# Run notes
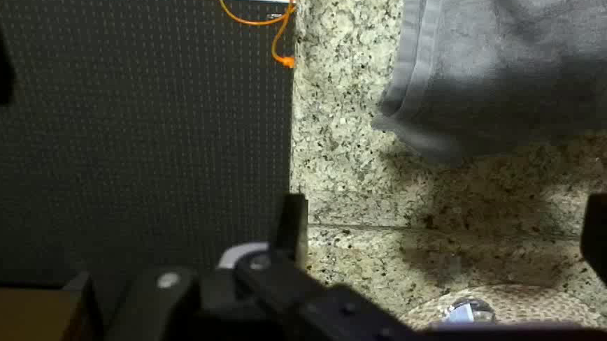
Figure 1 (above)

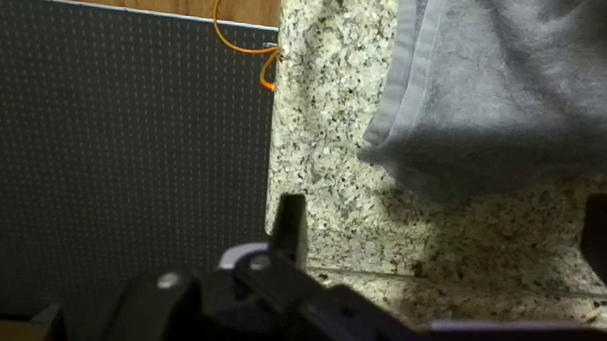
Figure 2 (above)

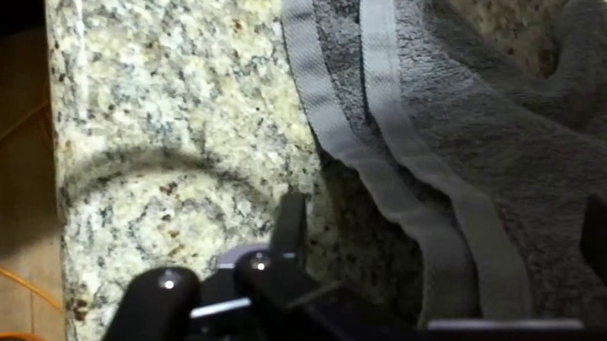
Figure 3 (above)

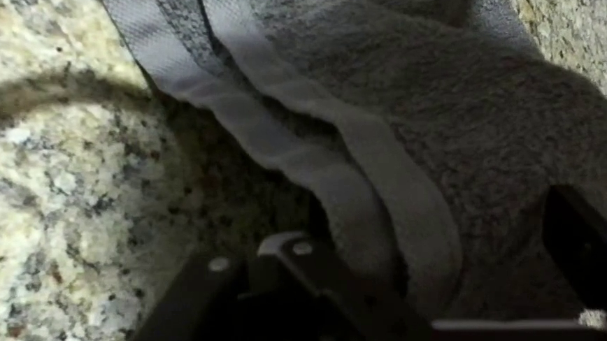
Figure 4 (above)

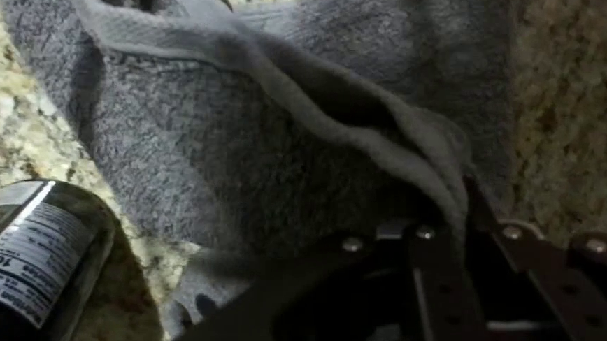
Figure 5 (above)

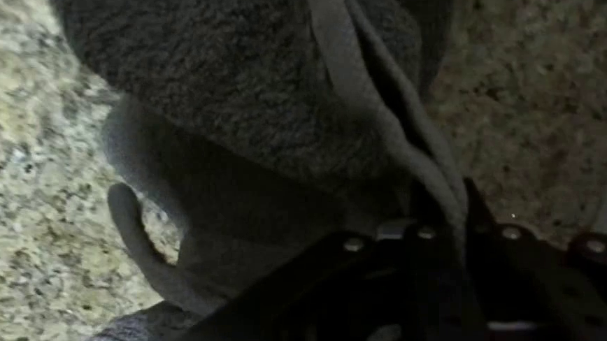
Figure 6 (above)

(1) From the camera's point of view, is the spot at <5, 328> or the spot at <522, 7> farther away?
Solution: spot at <5, 328>
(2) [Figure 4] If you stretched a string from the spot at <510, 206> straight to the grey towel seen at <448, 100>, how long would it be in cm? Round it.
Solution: 4
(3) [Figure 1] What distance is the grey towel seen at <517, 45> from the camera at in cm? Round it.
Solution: 60
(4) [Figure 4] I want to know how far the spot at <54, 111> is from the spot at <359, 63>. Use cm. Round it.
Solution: 12
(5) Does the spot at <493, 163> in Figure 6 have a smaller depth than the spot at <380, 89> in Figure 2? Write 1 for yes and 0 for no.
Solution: 1
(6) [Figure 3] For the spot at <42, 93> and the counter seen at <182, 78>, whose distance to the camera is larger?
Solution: spot at <42, 93>
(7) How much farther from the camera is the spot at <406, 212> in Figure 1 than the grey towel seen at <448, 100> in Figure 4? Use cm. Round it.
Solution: 60
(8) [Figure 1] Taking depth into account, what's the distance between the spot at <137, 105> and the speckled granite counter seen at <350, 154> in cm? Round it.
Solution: 108
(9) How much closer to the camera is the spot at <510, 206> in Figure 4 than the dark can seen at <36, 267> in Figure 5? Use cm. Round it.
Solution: 6
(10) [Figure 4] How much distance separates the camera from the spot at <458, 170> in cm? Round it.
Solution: 15
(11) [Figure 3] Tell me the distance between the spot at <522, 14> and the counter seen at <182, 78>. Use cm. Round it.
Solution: 25
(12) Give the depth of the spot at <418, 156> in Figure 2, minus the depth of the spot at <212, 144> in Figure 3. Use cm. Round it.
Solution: 33
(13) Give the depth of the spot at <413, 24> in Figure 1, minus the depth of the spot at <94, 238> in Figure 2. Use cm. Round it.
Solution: -119
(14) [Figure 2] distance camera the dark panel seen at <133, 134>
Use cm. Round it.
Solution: 156
